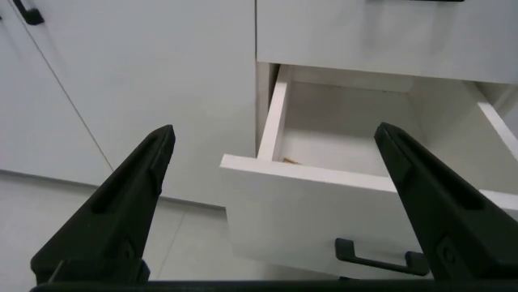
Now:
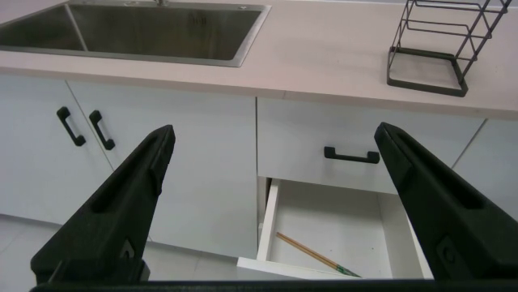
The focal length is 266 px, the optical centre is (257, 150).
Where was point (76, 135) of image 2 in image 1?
out of view
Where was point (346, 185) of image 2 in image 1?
[391, 66]
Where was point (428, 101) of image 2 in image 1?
out of view
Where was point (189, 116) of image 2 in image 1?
out of view
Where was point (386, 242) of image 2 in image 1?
hidden
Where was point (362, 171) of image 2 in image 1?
[421, 34]
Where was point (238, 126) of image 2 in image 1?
out of view
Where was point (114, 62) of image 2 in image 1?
out of view
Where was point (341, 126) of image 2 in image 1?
out of view
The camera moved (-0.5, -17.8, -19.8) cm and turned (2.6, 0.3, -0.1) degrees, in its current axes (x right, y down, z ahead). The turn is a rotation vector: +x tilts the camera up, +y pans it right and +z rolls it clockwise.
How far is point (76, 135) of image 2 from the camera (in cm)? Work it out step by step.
In image 1: out of view, so can't triangulate
Depth ≈ 62.7 cm
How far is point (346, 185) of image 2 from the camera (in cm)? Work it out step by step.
In image 1: (391, 66)
Lens distortion: small
With the camera's turn undone = (391, 66) rotated by (-2.6, -0.3, 0.1) degrees = (388, 80)
Shift in y = 80 - 185 = -105 px
Pixels from centre = 80 - 150 = -70 px
Depth = (focal length · move down - pixels from centre · move ahead) / shift = (266 · (-17.8) - (-70) · (-19.8)) / (-105) = (-4734.8 - 1386) / (-105) = -6120.8 / (-105) = 58.3 cm
